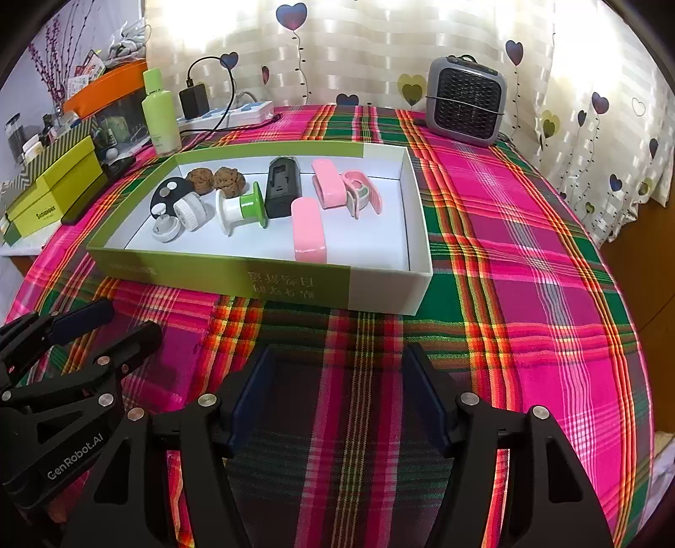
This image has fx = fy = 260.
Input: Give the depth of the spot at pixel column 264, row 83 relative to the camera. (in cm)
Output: 41.7
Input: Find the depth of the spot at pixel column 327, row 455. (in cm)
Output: 9.5
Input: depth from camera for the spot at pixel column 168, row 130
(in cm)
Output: 28.2
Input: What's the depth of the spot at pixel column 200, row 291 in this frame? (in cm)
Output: 14.7
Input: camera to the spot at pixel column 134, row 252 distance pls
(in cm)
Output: 12.3
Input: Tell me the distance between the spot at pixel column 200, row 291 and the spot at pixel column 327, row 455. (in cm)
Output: 11.8
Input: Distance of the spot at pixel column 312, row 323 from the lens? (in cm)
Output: 13.5
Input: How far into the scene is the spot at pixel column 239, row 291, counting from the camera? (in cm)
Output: 13.9
